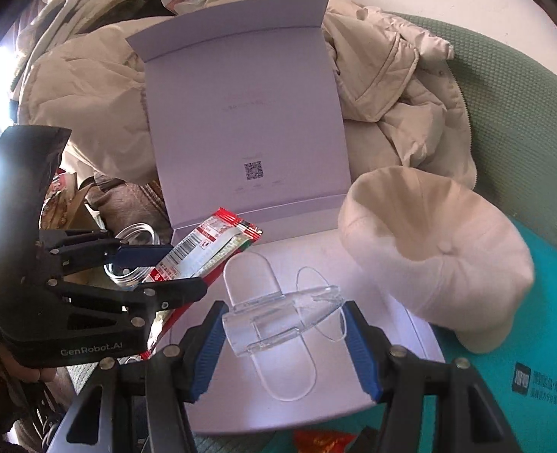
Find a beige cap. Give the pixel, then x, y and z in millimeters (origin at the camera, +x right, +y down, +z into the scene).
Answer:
(438, 262), at (107, 22, 129)

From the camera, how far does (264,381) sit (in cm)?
17.6

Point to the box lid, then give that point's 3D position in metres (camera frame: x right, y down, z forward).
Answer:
(244,106), at (-0.037, -0.133, 0.232)

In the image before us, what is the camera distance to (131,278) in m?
0.201

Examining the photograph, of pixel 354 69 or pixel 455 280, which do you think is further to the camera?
pixel 354 69

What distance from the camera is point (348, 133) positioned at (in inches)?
10.64

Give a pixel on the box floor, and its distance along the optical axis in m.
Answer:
[343,376], 0.170 m

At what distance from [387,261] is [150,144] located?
26.9 centimetres

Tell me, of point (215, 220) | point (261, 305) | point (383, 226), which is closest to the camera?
point (261, 305)

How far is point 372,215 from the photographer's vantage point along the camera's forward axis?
0.172m

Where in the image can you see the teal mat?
[552, 322]

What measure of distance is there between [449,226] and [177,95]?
13.69 inches

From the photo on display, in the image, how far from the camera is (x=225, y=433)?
0.106 m

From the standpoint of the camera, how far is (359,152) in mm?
272

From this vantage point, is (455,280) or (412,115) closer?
(455,280)

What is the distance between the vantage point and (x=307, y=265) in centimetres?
26.7

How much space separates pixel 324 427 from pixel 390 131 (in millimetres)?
347

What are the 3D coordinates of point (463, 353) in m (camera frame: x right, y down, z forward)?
(0.191, 0.126, 0.155)

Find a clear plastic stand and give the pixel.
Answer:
[279, 315]

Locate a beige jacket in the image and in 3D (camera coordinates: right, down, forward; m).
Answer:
(392,76), at (0.173, -0.236, 0.274)

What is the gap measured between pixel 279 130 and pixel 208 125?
0.079 m

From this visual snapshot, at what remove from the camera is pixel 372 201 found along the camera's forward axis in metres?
0.201

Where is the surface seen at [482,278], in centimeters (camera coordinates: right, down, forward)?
(14.5, 3.3, 11.5)
